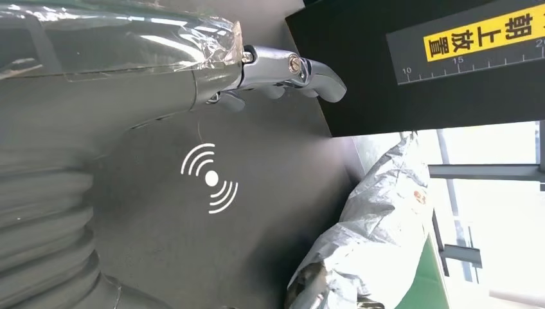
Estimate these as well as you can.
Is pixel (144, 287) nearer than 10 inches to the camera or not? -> yes
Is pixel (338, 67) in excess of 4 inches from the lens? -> yes
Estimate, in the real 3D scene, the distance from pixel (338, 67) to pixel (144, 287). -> ~8.2 inches
